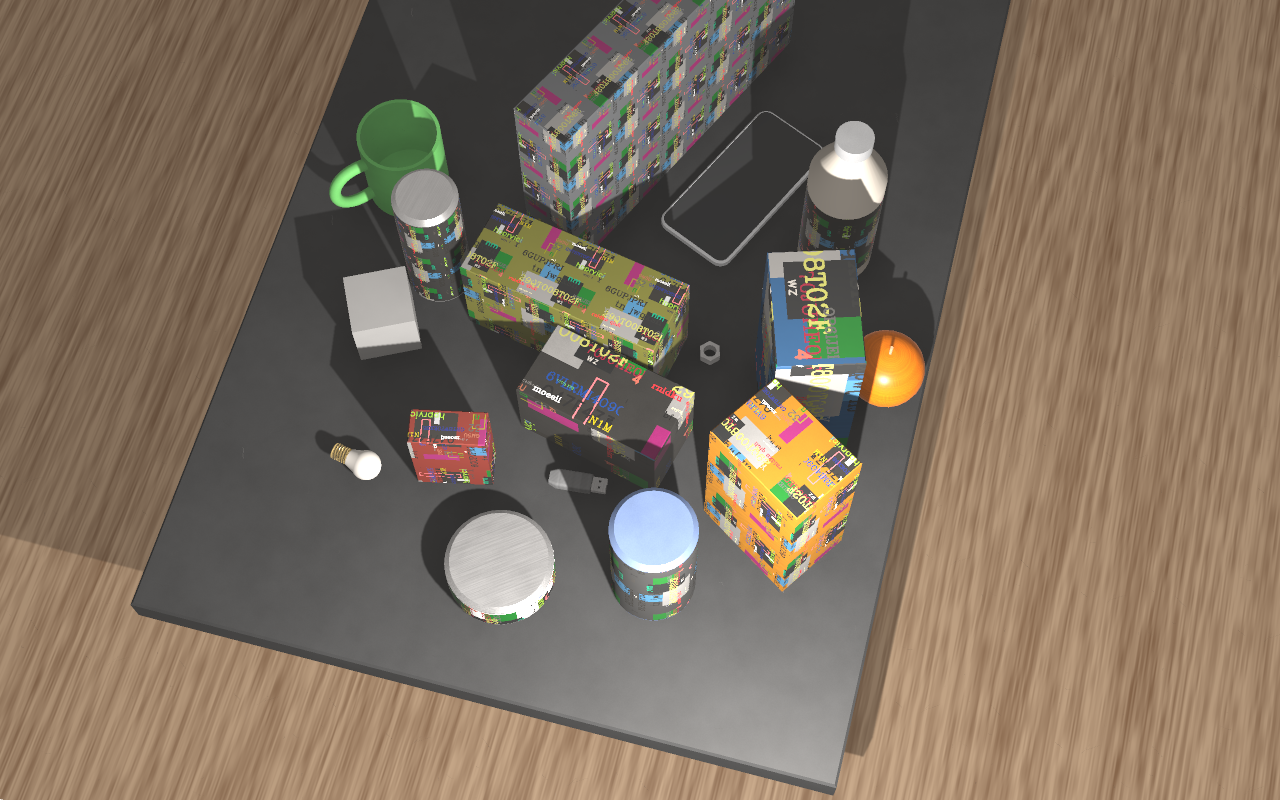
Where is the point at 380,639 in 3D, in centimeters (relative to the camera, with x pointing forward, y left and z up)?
(143.5, 20.2, -18.6)

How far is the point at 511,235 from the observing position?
1474mm

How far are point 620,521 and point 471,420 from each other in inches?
6.17

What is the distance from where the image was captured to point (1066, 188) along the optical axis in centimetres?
249.3

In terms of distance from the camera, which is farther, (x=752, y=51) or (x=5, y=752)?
(x=5, y=752)

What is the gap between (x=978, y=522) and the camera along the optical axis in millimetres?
2296

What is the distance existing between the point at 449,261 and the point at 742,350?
9.96 inches

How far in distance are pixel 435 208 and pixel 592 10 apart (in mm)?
335

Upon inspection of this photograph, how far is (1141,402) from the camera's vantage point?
7.751 feet

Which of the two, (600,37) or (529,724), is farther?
(529,724)

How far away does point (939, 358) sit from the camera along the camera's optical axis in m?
2.39

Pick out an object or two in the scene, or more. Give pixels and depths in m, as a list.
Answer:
- can [500,567]: 1.422 m

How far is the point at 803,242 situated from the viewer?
1.54 m

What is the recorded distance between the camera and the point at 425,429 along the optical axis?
1419mm

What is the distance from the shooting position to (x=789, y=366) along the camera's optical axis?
1.33 m

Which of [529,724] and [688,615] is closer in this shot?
[688,615]

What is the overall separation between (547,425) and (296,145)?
1183mm

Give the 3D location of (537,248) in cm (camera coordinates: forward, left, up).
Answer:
(146.9, 8.2, 12.0)
